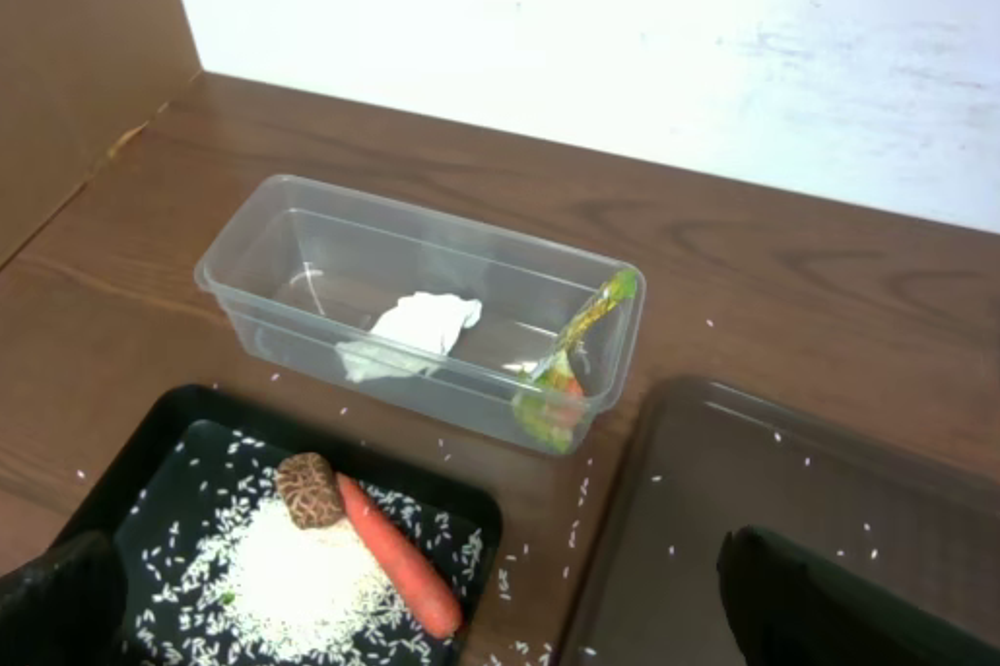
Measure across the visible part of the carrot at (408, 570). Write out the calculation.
Physical size ≈ 13.1 cm
Edge pixels: (338, 477), (453, 631)
Size in the image = √((453 - 338)² + (631 - 477)²) = 192 px
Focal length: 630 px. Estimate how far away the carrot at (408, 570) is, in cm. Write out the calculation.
Distance = focal length × physical size / size in the image = 630 × 13.1 / 192 = 43.0 cm
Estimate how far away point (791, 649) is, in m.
0.082
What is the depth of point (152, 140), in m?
0.723
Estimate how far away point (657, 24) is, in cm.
57.8
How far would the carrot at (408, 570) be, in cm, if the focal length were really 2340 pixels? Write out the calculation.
Distance = focal length × physical size / size in the image = 2340 × 13.1 / 192 = 159.7 cm
